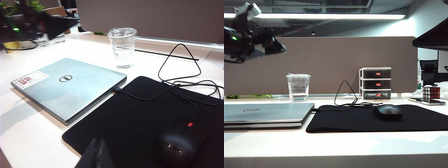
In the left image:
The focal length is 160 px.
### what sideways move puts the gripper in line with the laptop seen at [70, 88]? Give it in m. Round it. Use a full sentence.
The off-center distance of the laptop seen at [70, 88] from the gripper centerline is 0.12 m to the left.

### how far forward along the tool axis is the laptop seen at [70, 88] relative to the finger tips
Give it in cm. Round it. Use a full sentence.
Along the gripper's pointing direction, the laptop seen at [70, 88] lies ahead of the fingertips by 31 cm.

